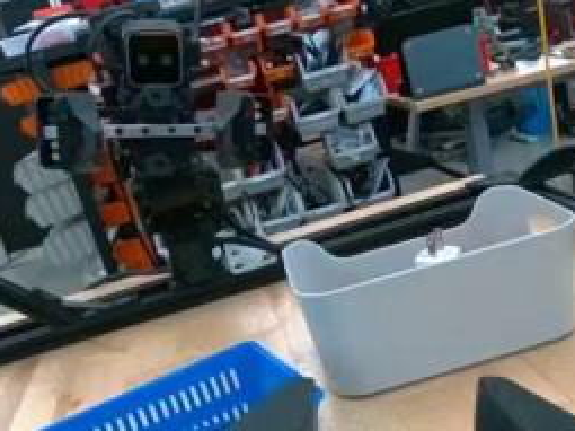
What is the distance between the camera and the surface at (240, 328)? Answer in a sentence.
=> The distance from the camera to the surface at (240, 328) is 66.8 cm.
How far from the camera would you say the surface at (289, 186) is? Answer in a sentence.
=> The z-distance from the camera to the surface at (289, 186) is 242.5 cm.
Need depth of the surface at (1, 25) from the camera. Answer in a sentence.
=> Along the camera's viewing axis, the surface at (1, 25) is 473.2 cm out.
